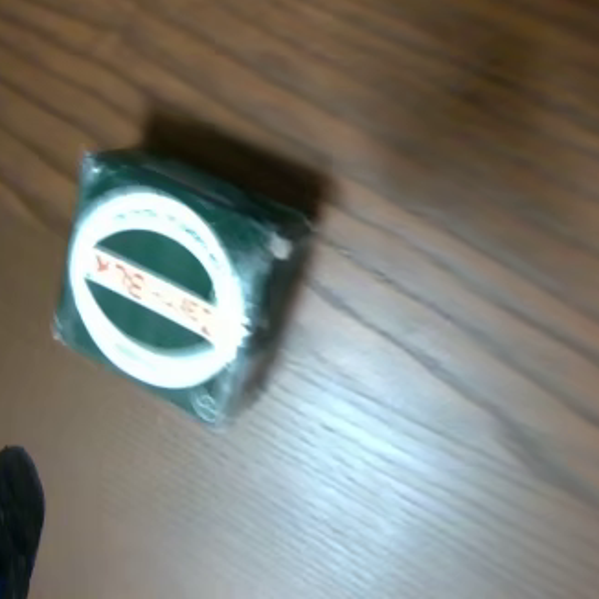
Could you tell me how far to the left or right the small dark green box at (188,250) is from the fingers? Left 0.037 m
Distance from the jaw tips to the small dark green box along the approach axis? 0.074 m
From the hand camera, give the small dark green box's vertical offset from the gripper centerline. Up 0.009 m
